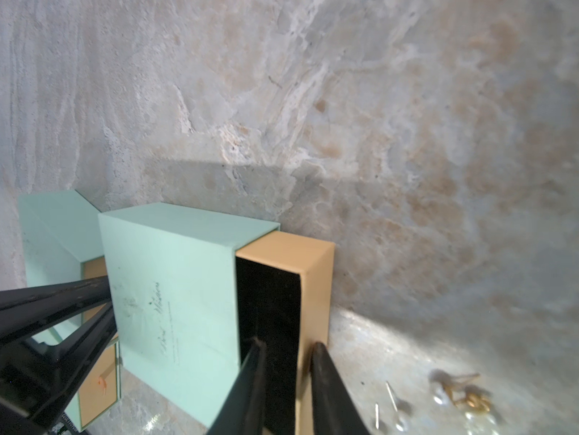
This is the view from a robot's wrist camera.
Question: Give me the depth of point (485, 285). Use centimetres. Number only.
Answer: 8.4

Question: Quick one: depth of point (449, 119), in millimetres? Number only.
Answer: 80

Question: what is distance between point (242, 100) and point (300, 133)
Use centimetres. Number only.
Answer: 3.4

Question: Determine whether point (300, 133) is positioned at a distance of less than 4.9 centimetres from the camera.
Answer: no

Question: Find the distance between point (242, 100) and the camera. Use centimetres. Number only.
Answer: 11.6

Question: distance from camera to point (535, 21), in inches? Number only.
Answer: 2.6

